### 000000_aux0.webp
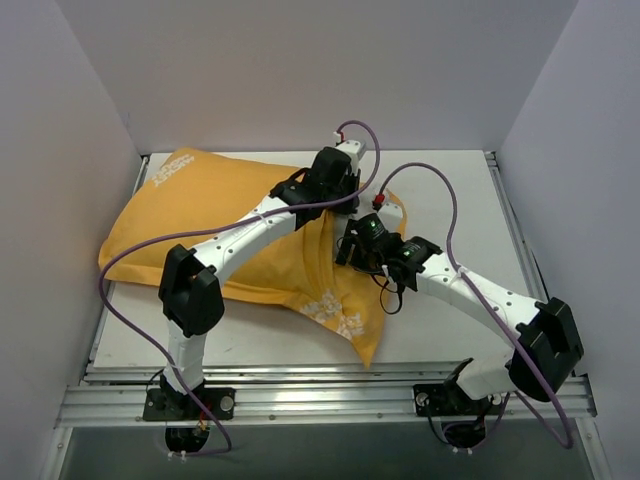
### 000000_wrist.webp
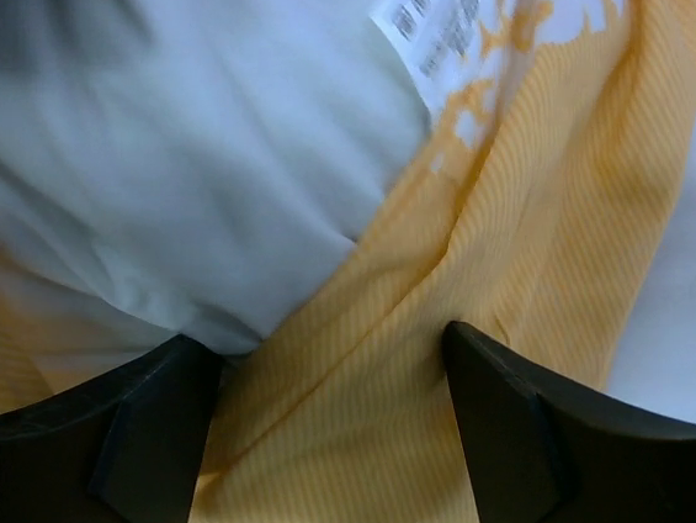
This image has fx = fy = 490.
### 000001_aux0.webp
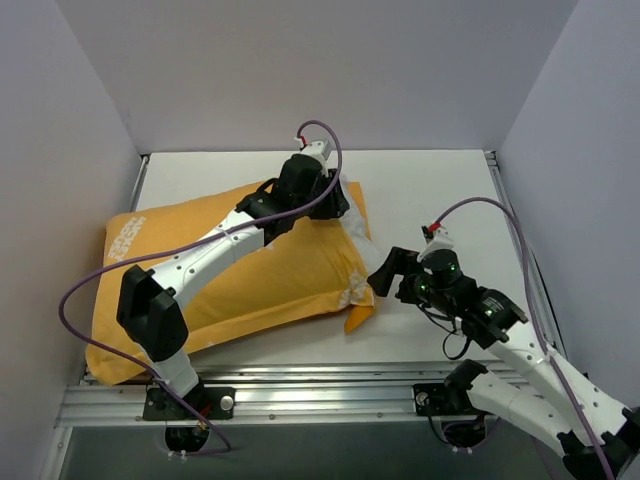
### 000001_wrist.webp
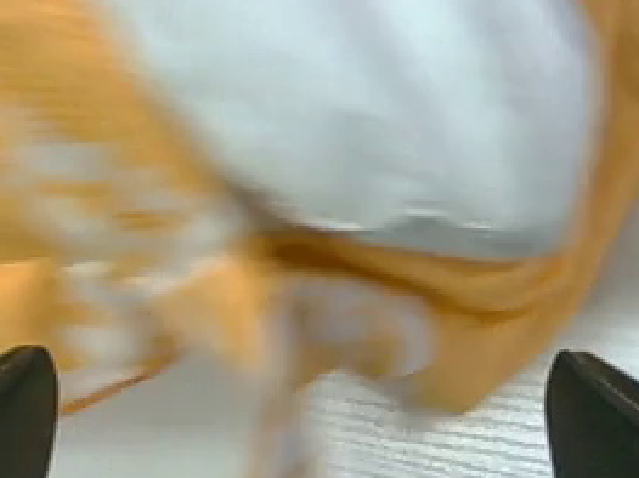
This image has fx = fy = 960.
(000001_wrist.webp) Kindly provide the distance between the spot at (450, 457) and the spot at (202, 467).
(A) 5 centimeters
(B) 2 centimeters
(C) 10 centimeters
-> C
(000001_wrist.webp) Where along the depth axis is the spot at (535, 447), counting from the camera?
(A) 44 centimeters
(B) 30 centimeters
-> B
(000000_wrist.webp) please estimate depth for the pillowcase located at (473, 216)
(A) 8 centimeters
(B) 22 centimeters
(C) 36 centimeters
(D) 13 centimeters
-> D
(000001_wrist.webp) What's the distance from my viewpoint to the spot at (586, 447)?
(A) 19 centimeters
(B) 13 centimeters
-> B
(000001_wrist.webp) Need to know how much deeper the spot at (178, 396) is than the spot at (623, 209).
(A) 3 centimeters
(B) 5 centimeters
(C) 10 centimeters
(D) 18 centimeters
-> C
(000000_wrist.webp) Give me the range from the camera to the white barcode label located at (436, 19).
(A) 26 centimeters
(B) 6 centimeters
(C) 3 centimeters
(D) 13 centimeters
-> D
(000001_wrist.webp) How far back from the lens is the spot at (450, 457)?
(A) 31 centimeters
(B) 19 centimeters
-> A
